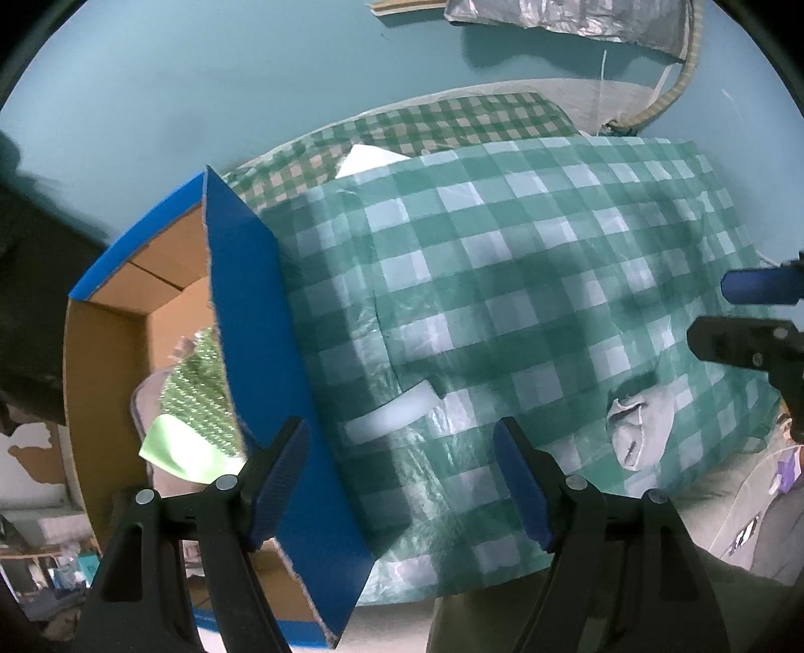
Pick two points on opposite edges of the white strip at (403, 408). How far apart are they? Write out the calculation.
Real size: about 6.7 cm
Opposite edges: (351, 438), (434, 392)
Apparent size = sqrt((434 - 351)^2 + (438 - 392)^2) = 95 px
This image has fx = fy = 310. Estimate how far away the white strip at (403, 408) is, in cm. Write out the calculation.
Distance from the camera = focal length * real size / apparent size = 310 * 6.7 / 95 = 21.9 cm
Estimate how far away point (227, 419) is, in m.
0.182
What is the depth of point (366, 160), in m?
0.661
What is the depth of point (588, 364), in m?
0.208
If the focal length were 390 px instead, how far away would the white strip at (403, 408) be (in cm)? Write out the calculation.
Distance from the camera = focal length * real size / apparent size = 390 * 6.7 / 95 = 27.5 cm
